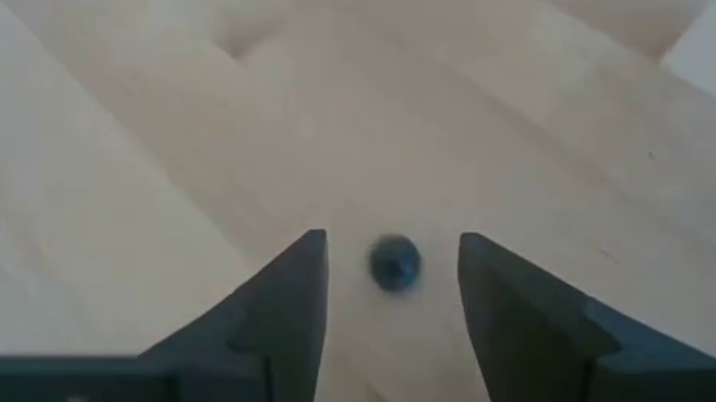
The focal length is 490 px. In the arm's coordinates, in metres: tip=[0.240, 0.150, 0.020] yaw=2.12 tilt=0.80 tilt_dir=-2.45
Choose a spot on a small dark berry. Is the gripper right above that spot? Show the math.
Small dark berry: pixel (396, 263)
Going straight down, the gripper lands at: (411, 289)
Error right in the picture: about -0.004 m
Error up in the picture: about 0.008 m
Picture right, in the arm's axes = (cos(yaw), sin(yaw)) = (cos(2.12), sin(2.12)) = (-0.522, 0.853)
Picture up, in the arm's axes = (-sin(yaw), cos(yaw)) = (-0.853, -0.522)
Move = error right * picture right + error up * picture up = -0.004 * (-0.522, 0.853) + 0.008 * (-0.853, -0.522) = (-0.005, -0.008) m
Target = tip + move = (0.240, 0.150) + (-0.005, -0.008) = (0.235, 0.142) m
Distance to move = sqrt((-0.005)^2 + (-0.008)^2) = 0.009 m
Lined up (within 0.02 m)? 0.009 < 0.02, so yes
